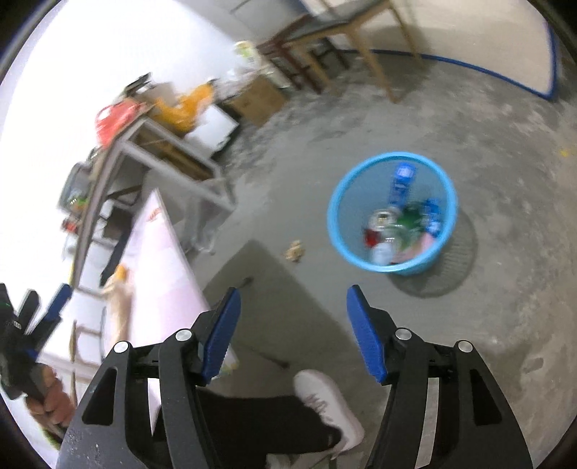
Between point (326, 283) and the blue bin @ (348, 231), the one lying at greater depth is point (326, 283).
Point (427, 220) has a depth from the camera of 410 mm.
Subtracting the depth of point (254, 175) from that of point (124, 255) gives -559 mm.
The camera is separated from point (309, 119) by 1024 mm.
